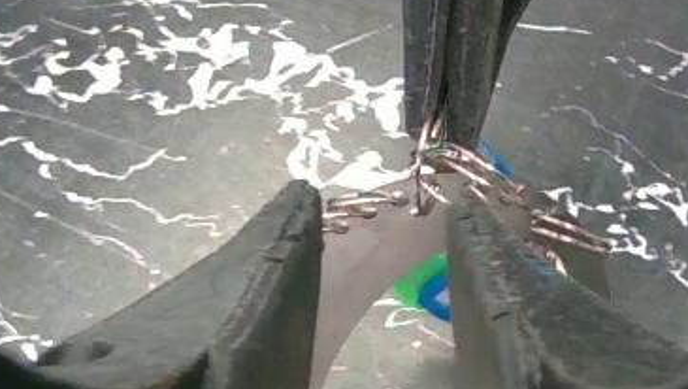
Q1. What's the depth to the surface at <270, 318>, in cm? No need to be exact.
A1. 9

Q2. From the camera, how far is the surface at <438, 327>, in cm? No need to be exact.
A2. 28

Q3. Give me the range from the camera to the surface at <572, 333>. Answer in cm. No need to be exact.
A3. 8

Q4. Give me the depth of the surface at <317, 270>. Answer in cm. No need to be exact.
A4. 13

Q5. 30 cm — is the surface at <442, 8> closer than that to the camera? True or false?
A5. True.

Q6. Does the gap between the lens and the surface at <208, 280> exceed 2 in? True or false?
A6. True.

